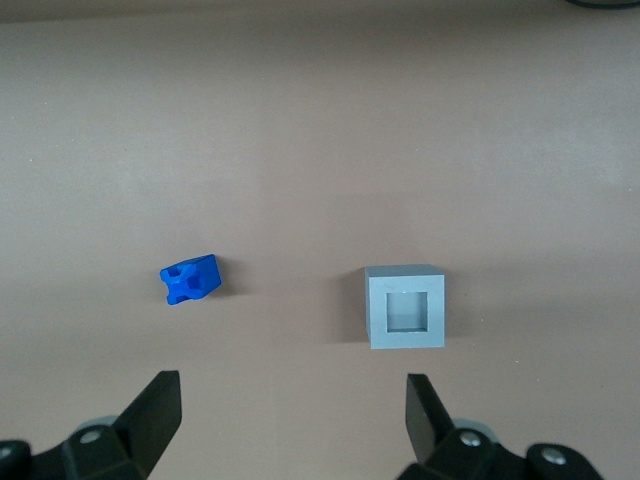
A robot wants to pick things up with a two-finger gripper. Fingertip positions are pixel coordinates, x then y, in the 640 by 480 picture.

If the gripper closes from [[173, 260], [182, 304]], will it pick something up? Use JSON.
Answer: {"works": true}

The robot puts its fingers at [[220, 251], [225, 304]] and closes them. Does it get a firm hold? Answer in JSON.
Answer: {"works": false, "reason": "misses"}

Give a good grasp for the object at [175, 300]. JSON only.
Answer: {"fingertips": [[183, 251], [192, 310]]}

